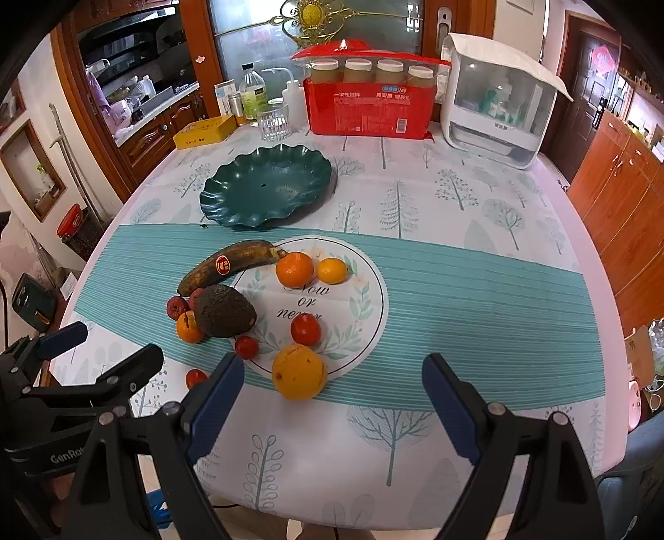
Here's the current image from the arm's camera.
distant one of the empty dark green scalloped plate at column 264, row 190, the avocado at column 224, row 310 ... empty dark green scalloped plate
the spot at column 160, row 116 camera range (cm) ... 108.3
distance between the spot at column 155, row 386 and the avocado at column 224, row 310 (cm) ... 15.8
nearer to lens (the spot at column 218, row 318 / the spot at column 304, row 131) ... spot at column 218, row 318
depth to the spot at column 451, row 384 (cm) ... 9.1
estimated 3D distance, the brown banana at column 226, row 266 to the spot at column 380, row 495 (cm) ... 32.9
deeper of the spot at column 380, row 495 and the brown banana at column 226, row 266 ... brown banana at column 226, row 266
